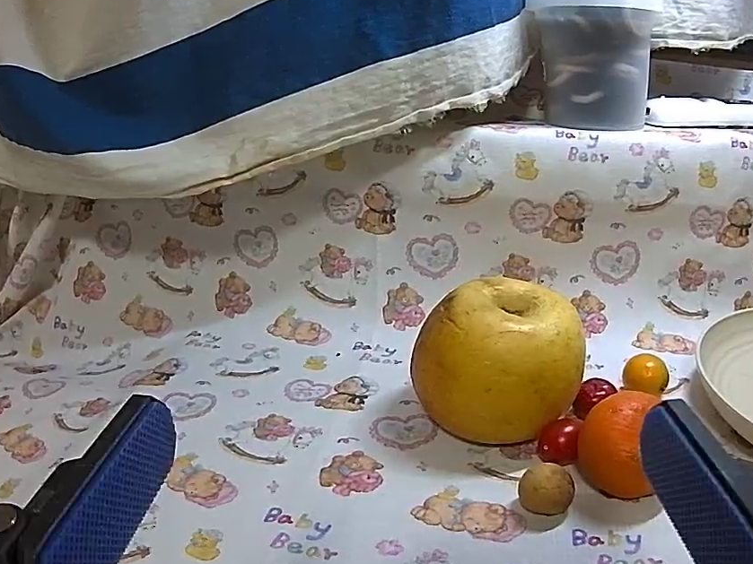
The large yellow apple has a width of 84 mm.
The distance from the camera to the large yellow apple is 243 mm.
